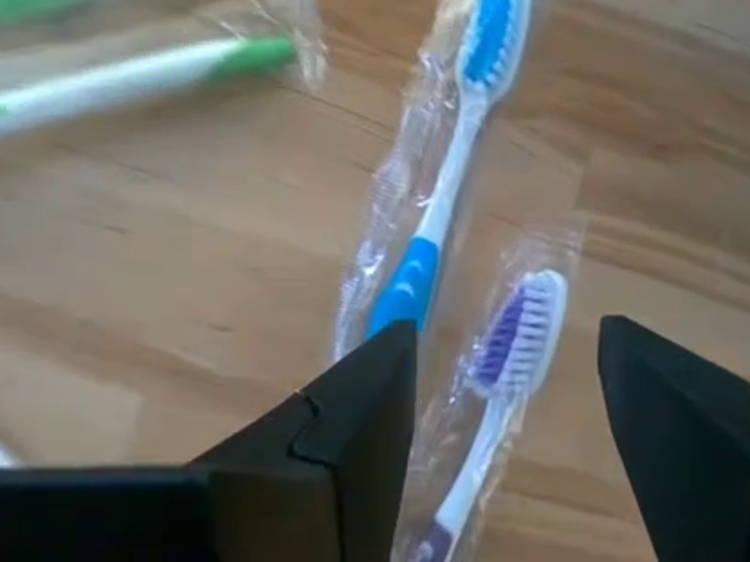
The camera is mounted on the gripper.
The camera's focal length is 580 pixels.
* **the toothbrush near (489,54) fingertip range (mm):** 63
